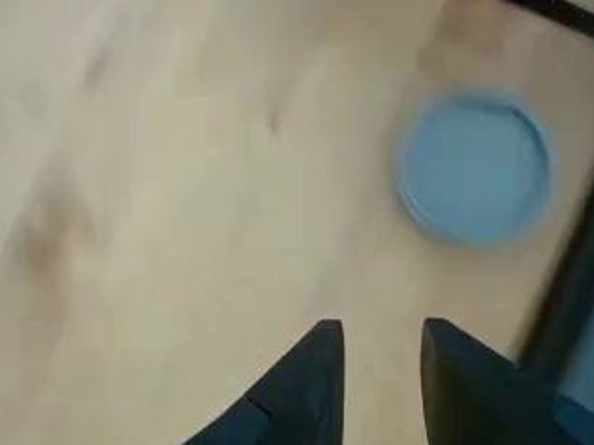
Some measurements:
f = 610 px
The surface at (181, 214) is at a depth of 29.0cm.
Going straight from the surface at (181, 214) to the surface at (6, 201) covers 8.4cm.
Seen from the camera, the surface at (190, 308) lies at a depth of 28.5cm.
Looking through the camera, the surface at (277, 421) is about 6.7cm away.
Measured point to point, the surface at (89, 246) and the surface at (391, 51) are 17.1cm apart.
